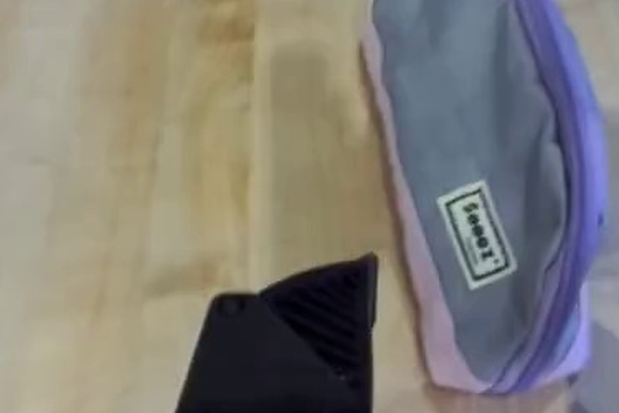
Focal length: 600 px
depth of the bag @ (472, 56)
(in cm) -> 23.0 cm
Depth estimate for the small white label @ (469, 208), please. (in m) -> 0.226 m
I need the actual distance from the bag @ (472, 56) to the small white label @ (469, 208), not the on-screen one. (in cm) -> 5.8 cm
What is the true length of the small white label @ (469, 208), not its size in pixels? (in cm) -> 3.7 cm
